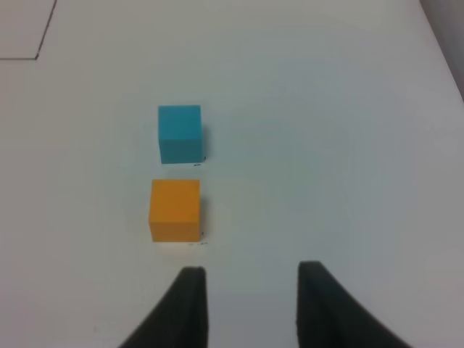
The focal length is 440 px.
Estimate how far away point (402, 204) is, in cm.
42.6
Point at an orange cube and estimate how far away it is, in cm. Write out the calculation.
Pixel: (175, 206)
Endpoints: (174, 180), (174, 241)
Apparent span = 241 - 180 = 61 px
Actual span: about 5.3 cm
Distance = focal length * actual span / apparent span = 440 * 5.3 / 61 = 38.2 cm
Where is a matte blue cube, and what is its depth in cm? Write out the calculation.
Pixel: (179, 122)
Endpoints: (180, 106), (180, 162)
Apparent span = 162 - 106 = 56 px
Actual span: about 5.5 cm
Distance = focal length * actual span / apparent span = 440 * 5.5 / 56 = 43.2 cm
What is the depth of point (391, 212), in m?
0.42
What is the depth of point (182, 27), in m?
0.56
